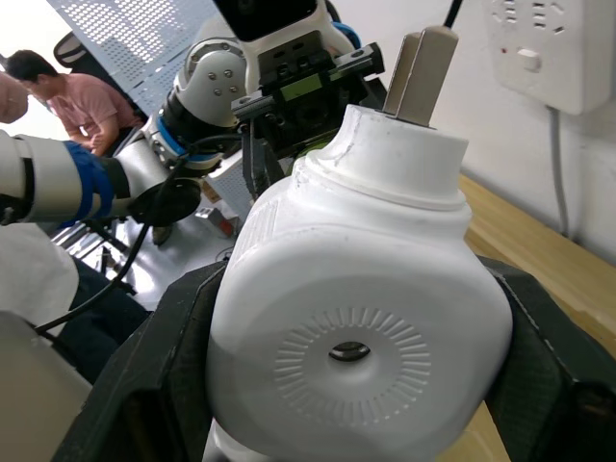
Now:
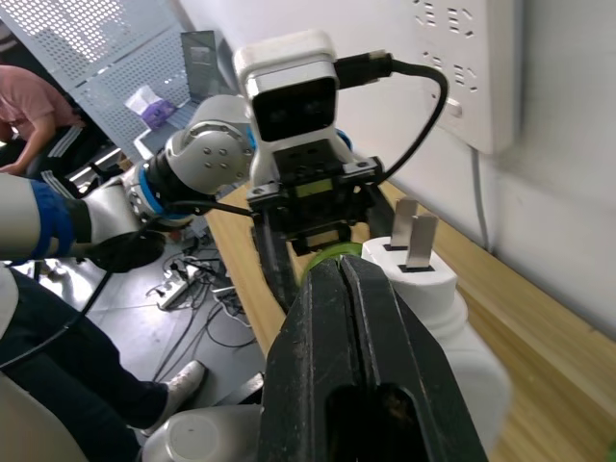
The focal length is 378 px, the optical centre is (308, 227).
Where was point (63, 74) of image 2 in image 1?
[122, 76]
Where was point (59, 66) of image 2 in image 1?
[119, 69]
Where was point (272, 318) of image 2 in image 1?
hidden
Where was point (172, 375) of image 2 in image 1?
hidden
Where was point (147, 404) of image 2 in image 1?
hidden
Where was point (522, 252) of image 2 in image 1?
[613, 237]
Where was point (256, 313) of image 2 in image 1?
hidden
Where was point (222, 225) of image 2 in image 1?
hidden
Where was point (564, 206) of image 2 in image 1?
out of view
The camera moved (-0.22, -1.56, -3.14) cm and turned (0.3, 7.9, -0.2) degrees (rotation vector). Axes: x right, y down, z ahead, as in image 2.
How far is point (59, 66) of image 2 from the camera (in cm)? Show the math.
Match in image 1: (119, 69)
Lens distortion: small
Without the rotation = (119, 69) rotated by (-0.3, -7.9, 0.2) degrees = (50, 57)
Parallax in x = 50 - 59 = -9 px, too small to triangulate
Depth ≈ 121.9 cm
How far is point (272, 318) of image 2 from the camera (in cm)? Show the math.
Match in image 1: hidden, so can't triangulate
Depth ≈ 50.1 cm
